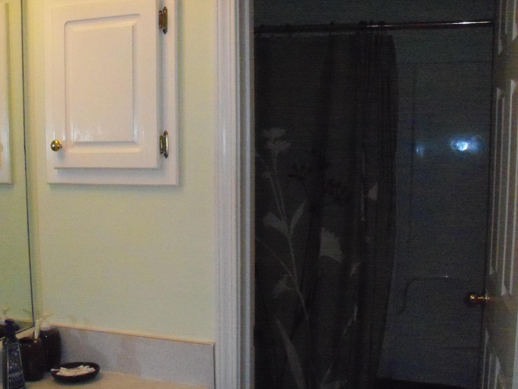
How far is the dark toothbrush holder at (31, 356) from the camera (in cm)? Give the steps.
Edges: (29, 337), (36, 380)
Physical size ~ 12.2 cm
Size in the image = sqrt((36 - 29)**2 + (380 - 337)**2) = 44 px
Focal length ~ 650 px
Depth = focal length * physical size / size in the image = 650 * 12.2 / 44 = 180.2 cm
